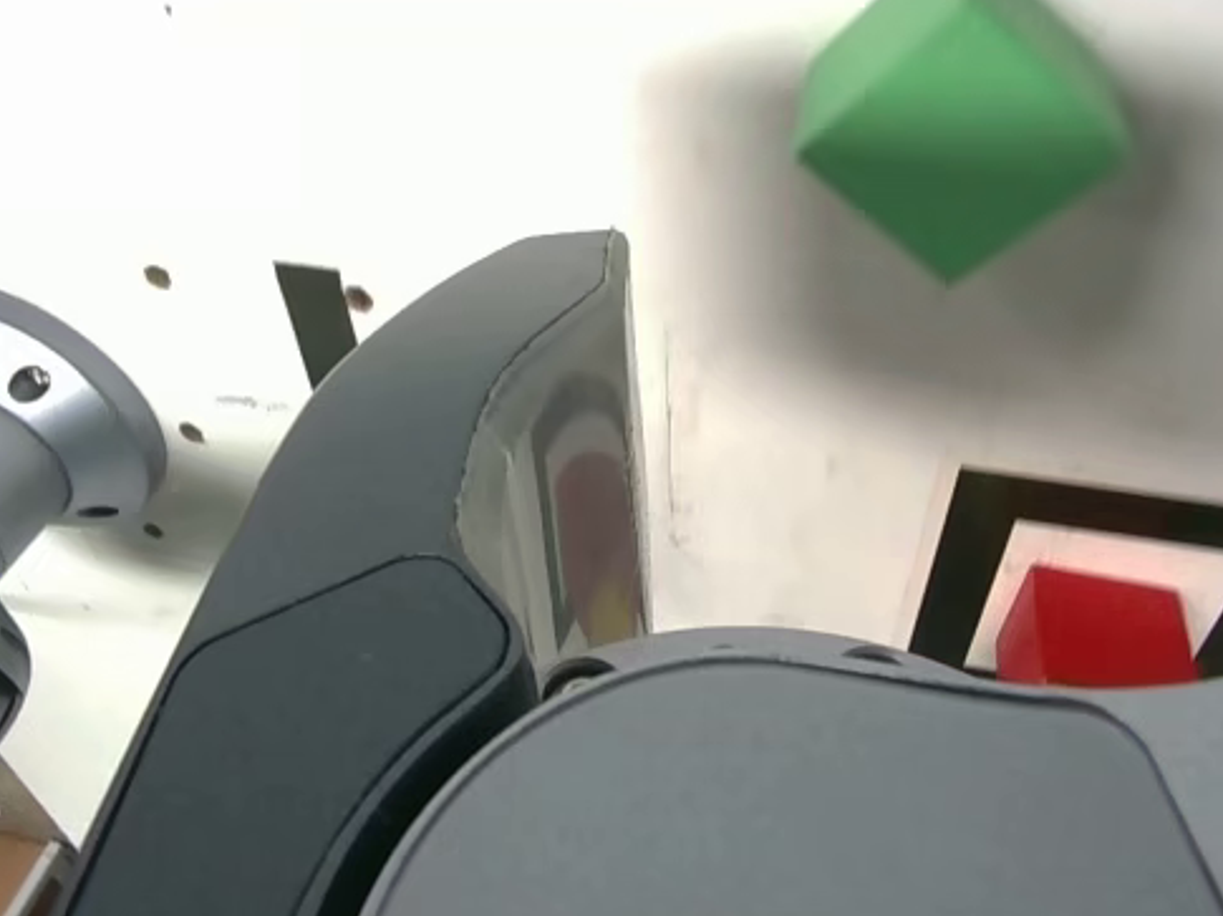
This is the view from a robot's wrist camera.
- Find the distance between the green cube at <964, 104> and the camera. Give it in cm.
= 16.0
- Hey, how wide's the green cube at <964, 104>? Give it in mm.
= 53
